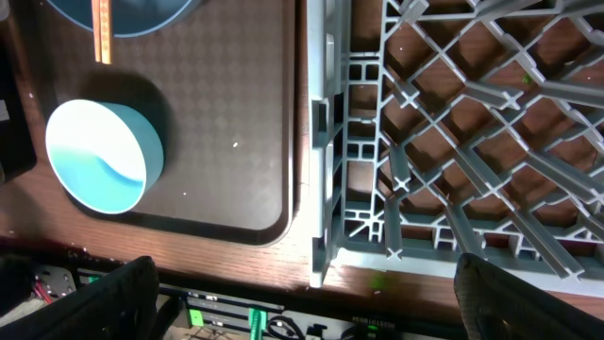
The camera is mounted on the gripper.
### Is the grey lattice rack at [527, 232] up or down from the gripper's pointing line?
The gripper should go down.

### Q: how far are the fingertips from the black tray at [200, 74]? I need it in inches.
About 10.2 in.

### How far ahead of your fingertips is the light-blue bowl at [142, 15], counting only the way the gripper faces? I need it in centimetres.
24.8 cm or so.

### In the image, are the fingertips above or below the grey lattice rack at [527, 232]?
In the image, the fingertips are below the grey lattice rack at [527, 232].

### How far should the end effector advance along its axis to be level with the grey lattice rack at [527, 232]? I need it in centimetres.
I'd say 12.2 cm.

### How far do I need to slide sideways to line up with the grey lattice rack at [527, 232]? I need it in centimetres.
About 17.5 cm to the right, I think.

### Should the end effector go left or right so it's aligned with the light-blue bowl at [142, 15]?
It's left for the light-blue bowl at [142, 15].

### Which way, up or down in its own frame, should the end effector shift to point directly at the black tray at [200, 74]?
Move the gripper up.

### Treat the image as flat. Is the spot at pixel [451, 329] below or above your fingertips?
In the image, the spot at pixel [451, 329] is below the fingertips.

